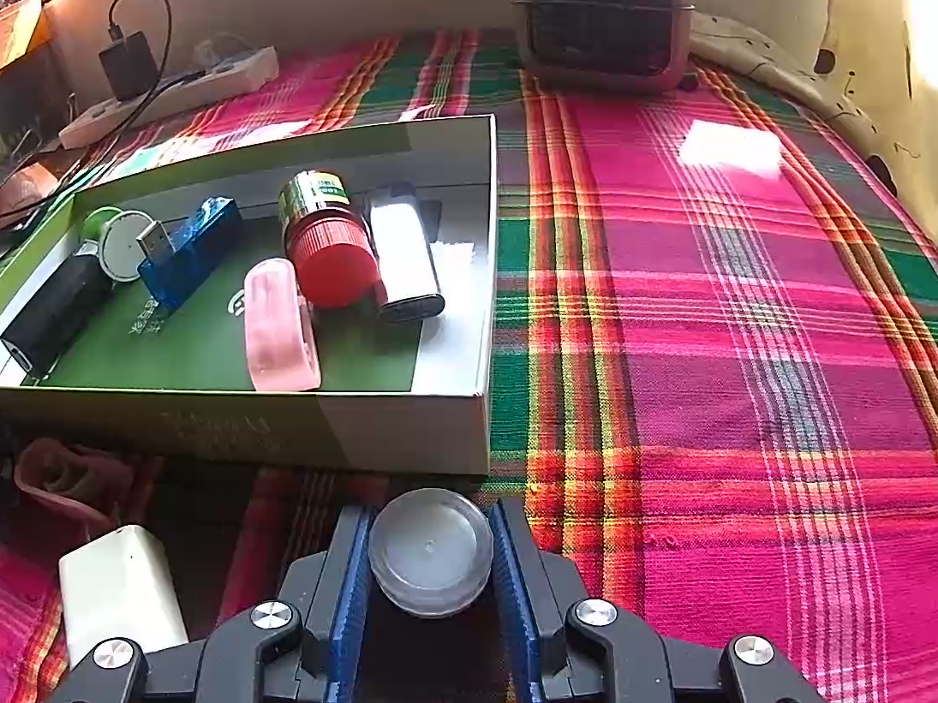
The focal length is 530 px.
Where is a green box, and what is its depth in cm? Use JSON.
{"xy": [403, 400], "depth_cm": 11.7}
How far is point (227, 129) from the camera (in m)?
0.35
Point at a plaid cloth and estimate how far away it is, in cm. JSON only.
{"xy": [755, 408], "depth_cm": 13.8}
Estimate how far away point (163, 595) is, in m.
0.12
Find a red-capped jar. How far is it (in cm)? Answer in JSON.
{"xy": [326, 241], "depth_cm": 16.7}
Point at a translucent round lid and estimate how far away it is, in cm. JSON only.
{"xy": [431, 543], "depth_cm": 11.4}
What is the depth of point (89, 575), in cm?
11.4
